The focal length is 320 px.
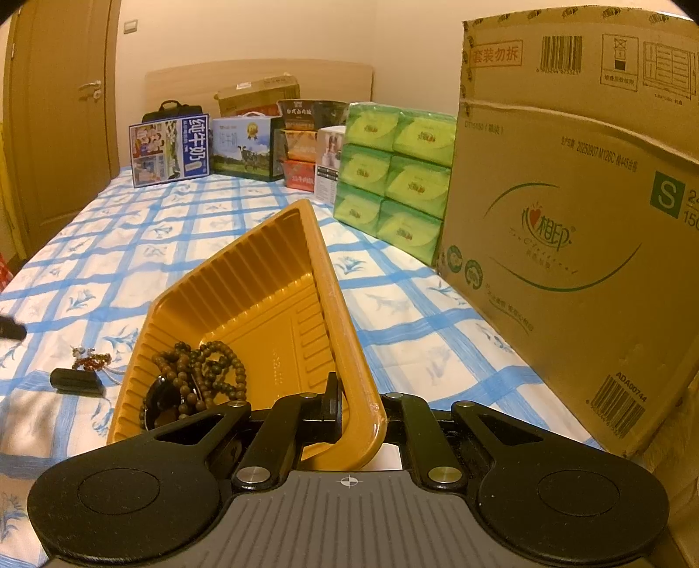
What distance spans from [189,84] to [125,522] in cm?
198.5

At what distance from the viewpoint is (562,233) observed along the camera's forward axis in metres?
0.267

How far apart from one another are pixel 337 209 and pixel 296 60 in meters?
1.462

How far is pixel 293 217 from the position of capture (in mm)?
291

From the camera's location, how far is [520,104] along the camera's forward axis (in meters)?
0.274

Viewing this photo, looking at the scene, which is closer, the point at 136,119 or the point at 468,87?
the point at 468,87

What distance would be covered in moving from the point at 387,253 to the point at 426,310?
0.172m

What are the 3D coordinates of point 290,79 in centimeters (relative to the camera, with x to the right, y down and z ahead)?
(-30.8, -115.1, 139.6)

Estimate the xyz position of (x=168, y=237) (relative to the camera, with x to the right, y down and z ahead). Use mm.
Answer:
(-359, -127, 567)

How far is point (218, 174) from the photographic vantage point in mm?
1015

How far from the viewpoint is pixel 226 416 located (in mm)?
75

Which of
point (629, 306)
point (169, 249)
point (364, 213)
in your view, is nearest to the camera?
point (629, 306)

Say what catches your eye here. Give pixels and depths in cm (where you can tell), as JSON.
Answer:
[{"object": "bead necklace", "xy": [205, 372]}, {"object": "big box", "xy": [568, 245], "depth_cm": 26.3}, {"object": "bedsheet", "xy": [131, 245], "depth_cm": 53.1}, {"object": "green tissue packs", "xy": [393, 175], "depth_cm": 54.1}, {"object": "glossy moulded plastic tray", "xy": [271, 280], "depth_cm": 31.6}]

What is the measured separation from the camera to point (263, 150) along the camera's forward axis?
0.886 meters

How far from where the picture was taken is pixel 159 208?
70.7 centimetres

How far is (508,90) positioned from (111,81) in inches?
81.34

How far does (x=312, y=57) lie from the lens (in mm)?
1512

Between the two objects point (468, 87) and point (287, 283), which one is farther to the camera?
point (468, 87)
